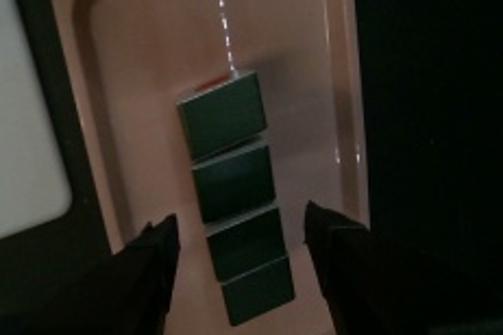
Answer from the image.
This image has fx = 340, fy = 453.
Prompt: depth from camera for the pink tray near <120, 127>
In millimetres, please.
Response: That's 181 millimetres.

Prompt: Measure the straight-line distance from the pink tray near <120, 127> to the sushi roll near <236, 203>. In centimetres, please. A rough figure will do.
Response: roughly 7 centimetres

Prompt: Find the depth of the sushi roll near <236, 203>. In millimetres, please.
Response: The camera is 158 millimetres from the sushi roll near <236, 203>.

